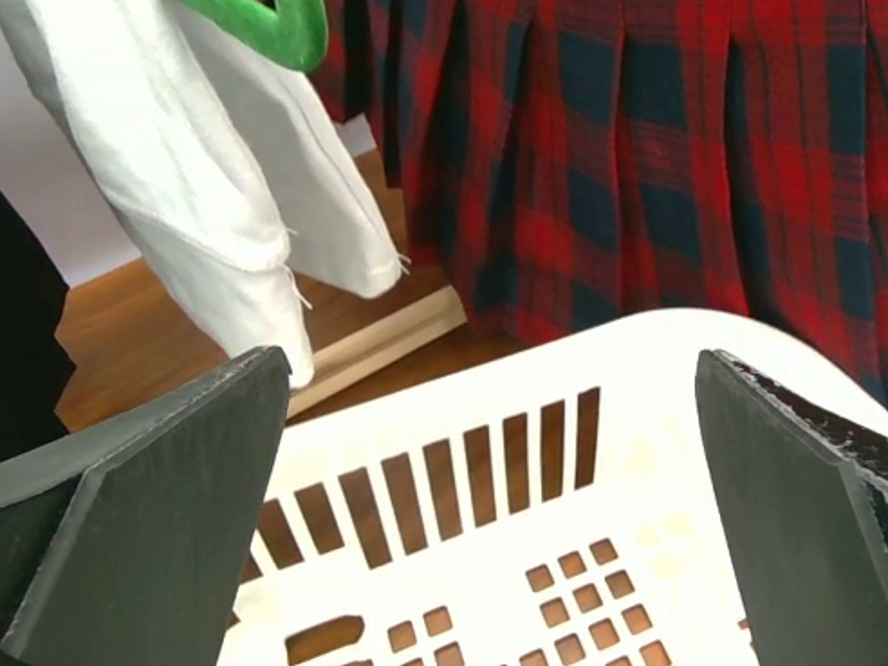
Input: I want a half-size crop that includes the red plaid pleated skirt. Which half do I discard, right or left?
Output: left
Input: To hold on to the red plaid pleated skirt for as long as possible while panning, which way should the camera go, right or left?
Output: right
